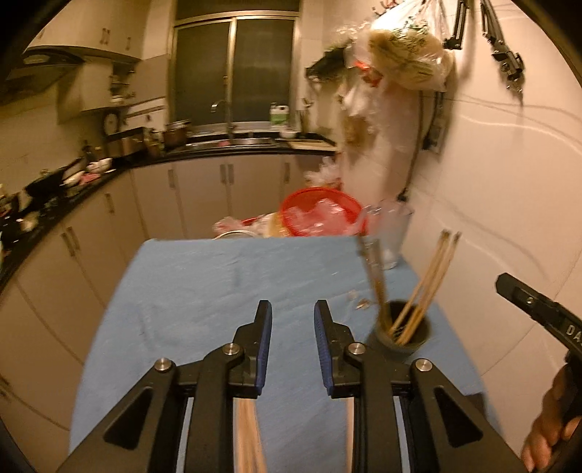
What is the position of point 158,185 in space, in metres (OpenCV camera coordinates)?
(-0.926, -0.451, 1.312)

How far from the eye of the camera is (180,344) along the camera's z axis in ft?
1.01

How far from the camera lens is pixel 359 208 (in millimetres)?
869

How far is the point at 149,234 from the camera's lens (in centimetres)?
153.1

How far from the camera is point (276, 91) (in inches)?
62.73

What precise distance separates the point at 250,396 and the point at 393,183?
835 mm

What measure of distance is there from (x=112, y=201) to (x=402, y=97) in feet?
5.02

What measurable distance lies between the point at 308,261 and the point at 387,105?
52.6 cm

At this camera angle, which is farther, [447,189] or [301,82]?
[301,82]

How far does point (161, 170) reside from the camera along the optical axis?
1.26 meters

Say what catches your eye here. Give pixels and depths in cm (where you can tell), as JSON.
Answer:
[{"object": "blue cloth", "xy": [226, 276], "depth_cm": 44.9}, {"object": "clear glass", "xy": [391, 233]}, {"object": "dark cup", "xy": [401, 332], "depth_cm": 28.1}]

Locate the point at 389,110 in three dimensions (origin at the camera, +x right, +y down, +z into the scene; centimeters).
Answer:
(29.6, -42.1, 53.0)

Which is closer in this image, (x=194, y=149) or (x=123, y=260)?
(x=123, y=260)

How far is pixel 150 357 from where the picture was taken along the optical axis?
0.28m

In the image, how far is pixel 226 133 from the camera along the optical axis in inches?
65.12

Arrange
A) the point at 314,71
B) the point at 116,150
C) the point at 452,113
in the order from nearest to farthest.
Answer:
the point at 452,113 < the point at 116,150 < the point at 314,71

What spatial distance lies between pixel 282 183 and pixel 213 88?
113.5 cm

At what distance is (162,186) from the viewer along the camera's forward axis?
1.32 meters
